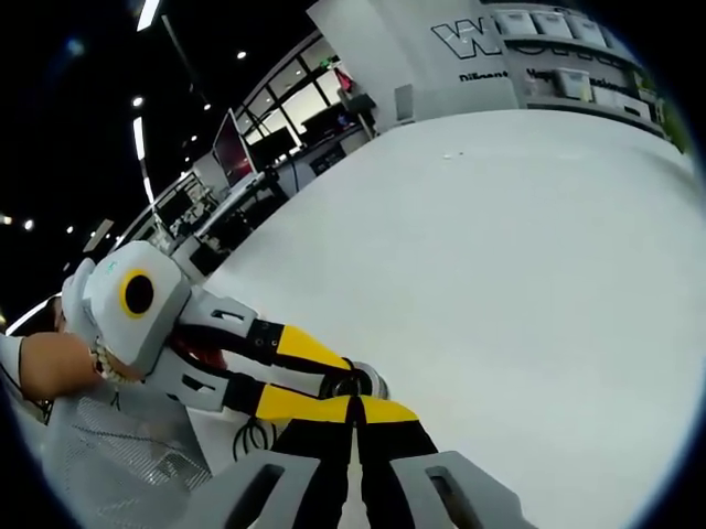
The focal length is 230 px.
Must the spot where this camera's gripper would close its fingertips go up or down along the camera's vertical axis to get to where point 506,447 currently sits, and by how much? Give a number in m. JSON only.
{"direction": "down", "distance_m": 0.027}

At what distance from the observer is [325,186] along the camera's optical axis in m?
0.57

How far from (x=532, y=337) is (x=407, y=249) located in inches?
5.93

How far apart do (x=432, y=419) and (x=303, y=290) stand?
0.20 m

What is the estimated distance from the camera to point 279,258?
14.33 inches

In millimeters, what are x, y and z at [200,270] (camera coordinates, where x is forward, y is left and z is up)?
(2947, 2341, 158)

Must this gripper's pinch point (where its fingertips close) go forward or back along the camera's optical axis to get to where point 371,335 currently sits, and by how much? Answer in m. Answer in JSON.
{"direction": "forward", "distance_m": 0.053}

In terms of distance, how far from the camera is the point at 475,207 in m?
0.23

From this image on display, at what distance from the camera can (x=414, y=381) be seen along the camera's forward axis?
0.14 m

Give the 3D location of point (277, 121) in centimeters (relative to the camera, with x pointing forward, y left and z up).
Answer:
(308.5, 131.8, 267.2)

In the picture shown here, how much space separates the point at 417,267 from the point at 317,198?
15.15 inches

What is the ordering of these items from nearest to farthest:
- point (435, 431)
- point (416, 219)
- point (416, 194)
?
point (435, 431) → point (416, 219) → point (416, 194)

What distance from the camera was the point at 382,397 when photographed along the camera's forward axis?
12.7 cm

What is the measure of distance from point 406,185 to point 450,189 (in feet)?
0.29

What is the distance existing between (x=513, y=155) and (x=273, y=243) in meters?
0.48

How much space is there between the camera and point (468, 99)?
1.15 meters

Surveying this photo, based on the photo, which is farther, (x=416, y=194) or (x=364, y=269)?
(x=416, y=194)

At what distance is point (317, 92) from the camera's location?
246.1 cm

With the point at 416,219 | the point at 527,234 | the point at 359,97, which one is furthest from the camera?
the point at 359,97

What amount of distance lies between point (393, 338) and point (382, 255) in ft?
0.35

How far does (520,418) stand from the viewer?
8.8 cm

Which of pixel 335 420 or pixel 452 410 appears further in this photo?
pixel 452 410

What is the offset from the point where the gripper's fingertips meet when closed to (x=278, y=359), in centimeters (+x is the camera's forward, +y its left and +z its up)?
(1.2, 5.4, 1.1)

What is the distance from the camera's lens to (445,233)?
0.745 feet

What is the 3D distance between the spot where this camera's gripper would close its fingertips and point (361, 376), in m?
0.01

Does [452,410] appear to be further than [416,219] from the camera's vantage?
No

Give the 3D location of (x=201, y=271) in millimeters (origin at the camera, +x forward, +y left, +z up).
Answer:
(2961, 2329, 142)
